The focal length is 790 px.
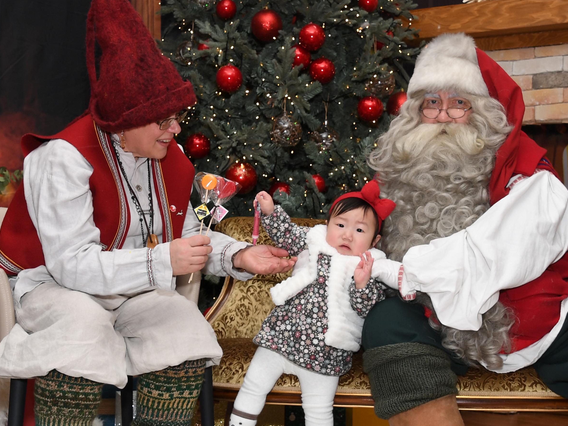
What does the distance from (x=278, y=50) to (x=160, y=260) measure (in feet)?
6.29

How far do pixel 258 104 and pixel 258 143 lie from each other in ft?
0.77

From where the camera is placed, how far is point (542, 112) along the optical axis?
4467 millimetres

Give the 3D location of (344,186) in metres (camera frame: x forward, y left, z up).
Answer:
(3.95, -0.30, 0.13)

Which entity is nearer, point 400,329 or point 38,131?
point 400,329

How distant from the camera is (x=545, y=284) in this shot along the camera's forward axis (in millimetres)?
2433

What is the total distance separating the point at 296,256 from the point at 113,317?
0.69 m

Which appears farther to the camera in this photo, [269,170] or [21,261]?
[269,170]

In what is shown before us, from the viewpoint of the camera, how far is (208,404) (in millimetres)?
2561

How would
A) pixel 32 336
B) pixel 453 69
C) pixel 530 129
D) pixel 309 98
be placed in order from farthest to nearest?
pixel 530 129
pixel 309 98
pixel 453 69
pixel 32 336

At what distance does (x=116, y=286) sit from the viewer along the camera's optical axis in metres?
2.26

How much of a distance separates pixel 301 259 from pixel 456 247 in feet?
1.94

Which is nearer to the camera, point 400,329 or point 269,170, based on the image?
point 400,329

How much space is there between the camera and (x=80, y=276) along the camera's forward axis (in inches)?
88.5

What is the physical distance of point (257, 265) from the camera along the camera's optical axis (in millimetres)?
2597

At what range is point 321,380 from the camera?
8.40ft

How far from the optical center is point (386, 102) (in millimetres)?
4255

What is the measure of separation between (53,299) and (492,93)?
1.60m

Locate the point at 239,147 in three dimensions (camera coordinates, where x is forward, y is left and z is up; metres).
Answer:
(3.84, 0.21, 0.31)

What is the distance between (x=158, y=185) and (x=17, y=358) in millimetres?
712

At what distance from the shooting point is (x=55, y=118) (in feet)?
14.7

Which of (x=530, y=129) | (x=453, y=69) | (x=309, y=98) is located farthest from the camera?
(x=530, y=129)

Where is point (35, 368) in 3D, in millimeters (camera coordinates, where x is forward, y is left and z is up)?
(2168, 678, -424)
